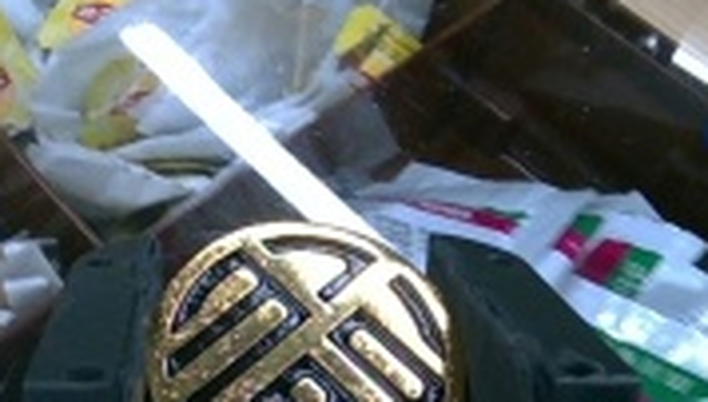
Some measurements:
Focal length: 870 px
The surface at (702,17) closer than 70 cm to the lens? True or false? true
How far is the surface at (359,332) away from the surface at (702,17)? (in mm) It comes to 265 mm.
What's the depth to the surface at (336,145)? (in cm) It's 20.6 cm away.
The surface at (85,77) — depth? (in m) The depth is 0.186 m.
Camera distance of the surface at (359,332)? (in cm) Roughly 8.9 cm.
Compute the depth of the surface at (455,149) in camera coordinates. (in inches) Somewhere near 9.9 in.
